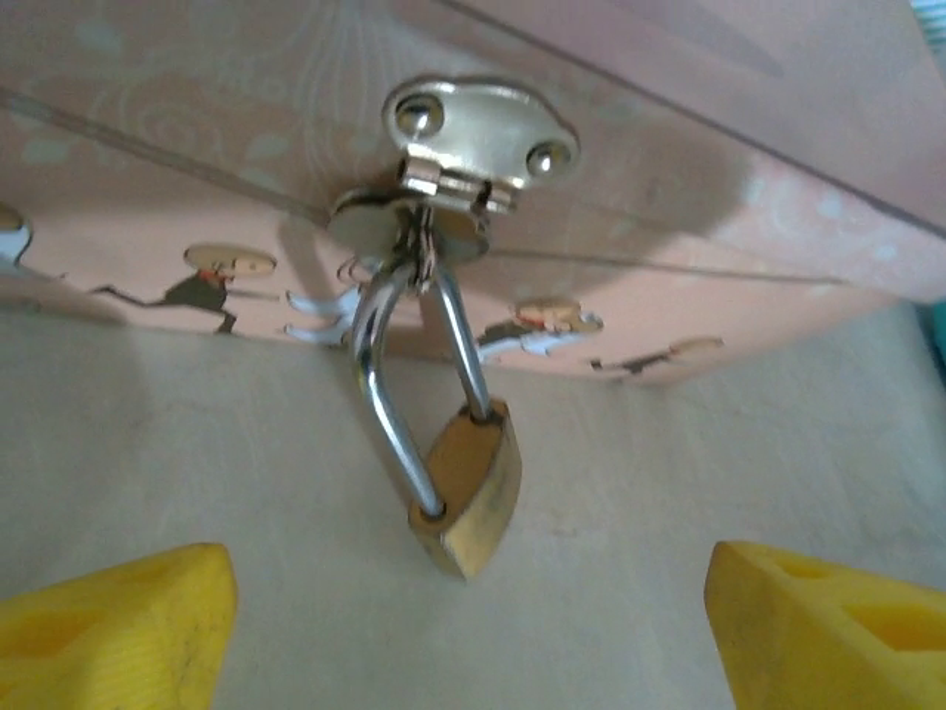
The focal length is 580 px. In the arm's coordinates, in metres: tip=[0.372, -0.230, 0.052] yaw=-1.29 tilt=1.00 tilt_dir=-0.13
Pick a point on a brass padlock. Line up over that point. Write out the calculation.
Brass padlock: at (464, 487)
Going straight down, the gripper lands at: (388, 586)
Gap right in the image: about 0.003 m
Gap up in the image: about 0.016 m
Image right, in the arm's axes = (cos(yaw), sin(yaw)) = (cos(-1.29), sin(-1.29)) = (0.277, -0.961)
Image up, in the arm's axes = (-sin(yaw), cos(yaw)) = (0.961, 0.277)
Move = gap right * image right + gap up * image up = 0.003 * (0.277, -0.961) + 0.016 * (0.961, 0.277) = (0.016, 0.002) m
New position = tip + move = (0.372, -0.230) + (0.016, 0.002) = (0.388, -0.228) m
Length of the move = sqrt(0.016^2 + 0.002^2) = 0.016 m
Lined up before the move (within 0.02 m)? 0.016 < 0.02, so yes
